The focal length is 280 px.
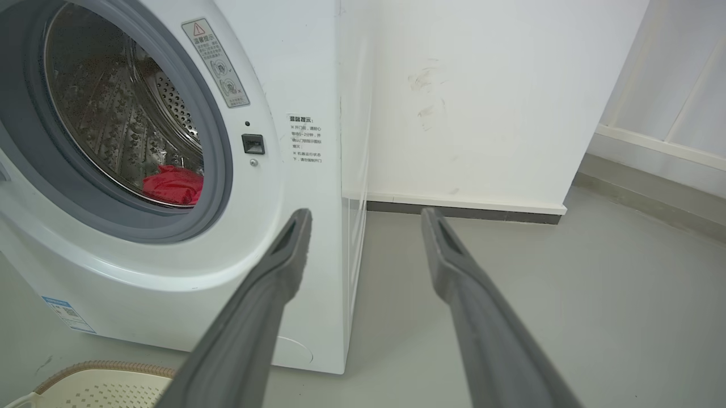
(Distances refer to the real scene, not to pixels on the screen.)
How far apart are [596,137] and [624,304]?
0.90 m

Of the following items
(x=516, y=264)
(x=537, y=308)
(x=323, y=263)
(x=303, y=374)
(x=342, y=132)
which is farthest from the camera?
(x=516, y=264)

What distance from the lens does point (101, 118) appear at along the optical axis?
0.48 metres

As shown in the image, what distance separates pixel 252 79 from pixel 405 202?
78.1cm

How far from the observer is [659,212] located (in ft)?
3.29

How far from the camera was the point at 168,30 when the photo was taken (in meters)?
0.25

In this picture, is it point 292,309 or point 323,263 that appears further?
point 292,309

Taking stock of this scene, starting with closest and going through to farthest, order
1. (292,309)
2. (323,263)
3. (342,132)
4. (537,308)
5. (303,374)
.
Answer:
1. (342,132)
2. (323,263)
3. (292,309)
4. (303,374)
5. (537,308)

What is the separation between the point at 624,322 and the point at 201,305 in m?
0.93

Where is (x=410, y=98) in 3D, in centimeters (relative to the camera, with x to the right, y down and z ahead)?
(14.6, -29.7, 81.5)

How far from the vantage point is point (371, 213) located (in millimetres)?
1021

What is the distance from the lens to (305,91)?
0.25 metres

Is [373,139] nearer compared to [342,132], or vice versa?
[342,132]

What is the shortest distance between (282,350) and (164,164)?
435 millimetres

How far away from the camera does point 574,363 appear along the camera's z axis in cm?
56.8

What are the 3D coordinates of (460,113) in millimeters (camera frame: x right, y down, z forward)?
(292, -255, 816)

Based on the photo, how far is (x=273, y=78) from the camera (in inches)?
9.80

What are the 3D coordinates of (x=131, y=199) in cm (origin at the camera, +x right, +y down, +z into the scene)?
(-39.4, -0.1, 47.1)

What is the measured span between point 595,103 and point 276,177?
895 millimetres

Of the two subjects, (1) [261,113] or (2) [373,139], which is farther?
(2) [373,139]

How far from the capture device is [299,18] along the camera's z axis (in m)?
0.22

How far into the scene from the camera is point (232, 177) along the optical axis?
1.103 ft

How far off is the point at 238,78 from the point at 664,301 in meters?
1.09
